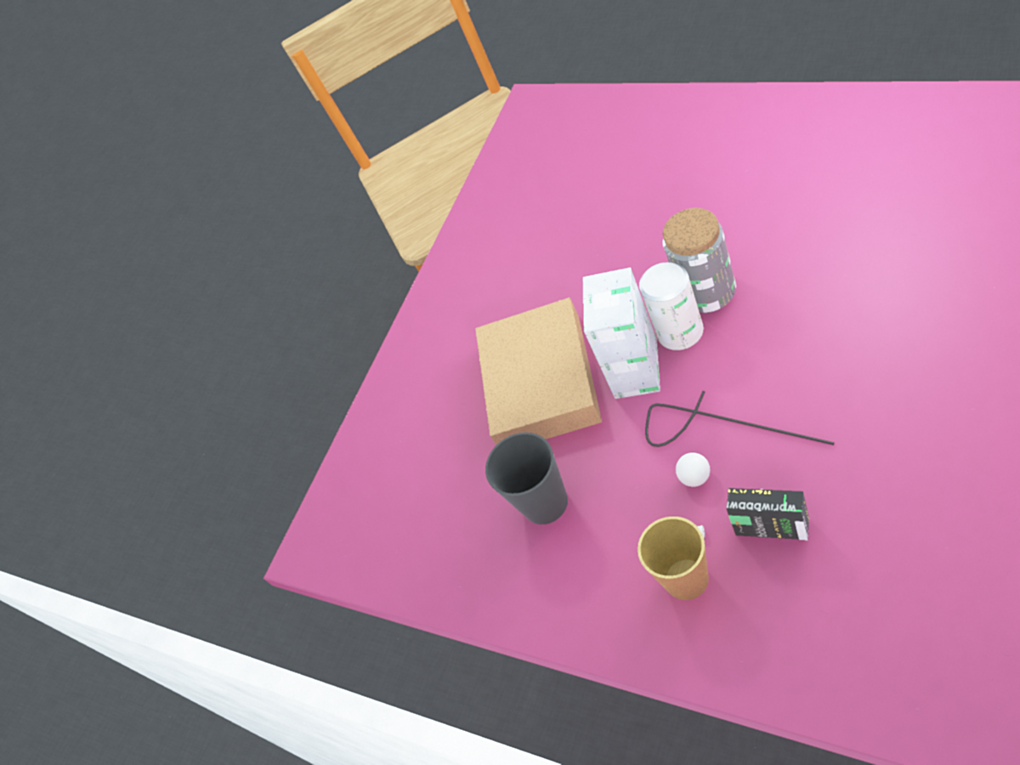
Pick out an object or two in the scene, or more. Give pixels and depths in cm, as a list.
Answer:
- can [671, 305]: 133.1 cm

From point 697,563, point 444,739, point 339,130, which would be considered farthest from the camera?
point 339,130

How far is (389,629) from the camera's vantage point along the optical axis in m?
2.31

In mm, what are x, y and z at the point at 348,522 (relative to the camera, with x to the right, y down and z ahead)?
(-232, 201, 1441)

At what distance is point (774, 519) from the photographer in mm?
1172

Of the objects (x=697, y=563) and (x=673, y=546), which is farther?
(x=673, y=546)

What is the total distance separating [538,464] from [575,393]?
0.378 ft

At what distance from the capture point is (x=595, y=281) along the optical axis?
51.97 inches

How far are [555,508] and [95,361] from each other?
236.2 centimetres

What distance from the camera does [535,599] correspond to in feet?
4.18

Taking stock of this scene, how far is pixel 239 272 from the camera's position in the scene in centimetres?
321.3

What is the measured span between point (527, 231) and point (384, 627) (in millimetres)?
1102

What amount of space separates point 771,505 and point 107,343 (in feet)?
8.65

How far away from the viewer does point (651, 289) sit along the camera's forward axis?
1.33 meters

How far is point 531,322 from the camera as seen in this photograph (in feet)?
4.83

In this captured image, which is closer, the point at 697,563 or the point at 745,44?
the point at 697,563

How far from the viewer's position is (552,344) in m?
1.44

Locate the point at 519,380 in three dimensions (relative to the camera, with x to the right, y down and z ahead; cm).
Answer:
(1.4, -0.3, 142.0)
